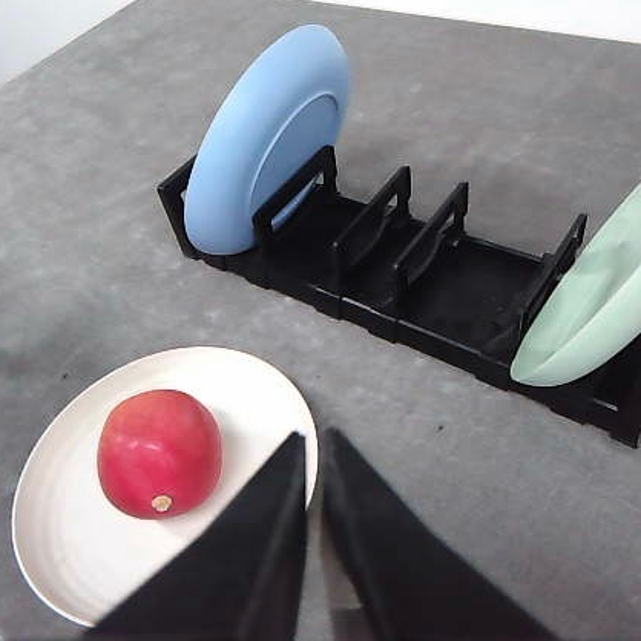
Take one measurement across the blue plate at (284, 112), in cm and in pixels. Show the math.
Physical size: about 18.6 cm
Edges: (188, 235), (339, 44)
Size in pixels = sqrt((339 - 188)^2 + (235 - 44)^2) = 243 px
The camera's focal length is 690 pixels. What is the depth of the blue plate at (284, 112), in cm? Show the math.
Distance = focal length * physical size / size in pixels = 690 * 18.6 / 243 = 52.8 cm
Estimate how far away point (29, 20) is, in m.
1.377
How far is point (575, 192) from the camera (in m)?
0.608
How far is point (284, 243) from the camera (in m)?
0.594
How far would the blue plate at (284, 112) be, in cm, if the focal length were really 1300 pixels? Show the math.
Distance = focal length * physical size / size in pixels = 1300 * 18.6 / 243 = 99.5 cm
